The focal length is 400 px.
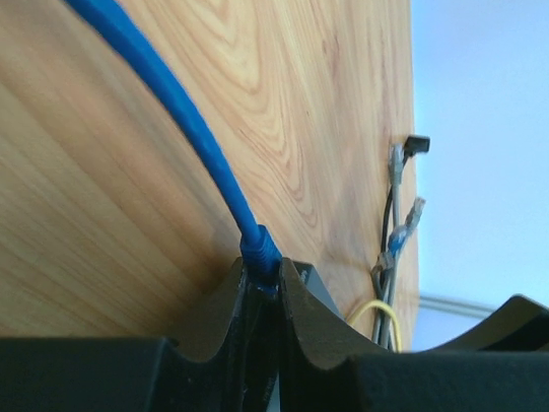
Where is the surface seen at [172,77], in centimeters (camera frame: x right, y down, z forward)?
(-2.4, -3.0, 9.4)

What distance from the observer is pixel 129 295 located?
10.4 centimetres

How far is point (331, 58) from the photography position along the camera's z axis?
226 millimetres

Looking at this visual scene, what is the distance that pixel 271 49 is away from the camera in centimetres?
16.2

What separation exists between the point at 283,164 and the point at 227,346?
0.383ft

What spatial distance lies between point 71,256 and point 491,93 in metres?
0.527

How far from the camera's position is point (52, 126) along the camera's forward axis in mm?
80

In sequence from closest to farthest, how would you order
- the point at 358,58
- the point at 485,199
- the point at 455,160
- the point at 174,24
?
1. the point at 174,24
2. the point at 358,58
3. the point at 455,160
4. the point at 485,199

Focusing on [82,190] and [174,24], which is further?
[174,24]

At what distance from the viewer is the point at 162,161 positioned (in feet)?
0.364

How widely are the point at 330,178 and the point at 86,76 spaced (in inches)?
7.00

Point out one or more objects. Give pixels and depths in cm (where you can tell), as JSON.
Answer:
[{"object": "blue cable", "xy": [156, 84]}, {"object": "yellow cable", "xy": [395, 325]}, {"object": "blue plug", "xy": [259, 249], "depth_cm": 13.2}]

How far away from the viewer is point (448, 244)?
2.501 ft

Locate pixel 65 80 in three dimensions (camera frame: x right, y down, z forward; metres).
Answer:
(-0.044, -0.026, 0.082)

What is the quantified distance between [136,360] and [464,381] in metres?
0.027

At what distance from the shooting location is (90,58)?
8.7 cm

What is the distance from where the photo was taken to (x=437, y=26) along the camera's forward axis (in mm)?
445

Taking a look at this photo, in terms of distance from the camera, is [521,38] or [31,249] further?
[521,38]
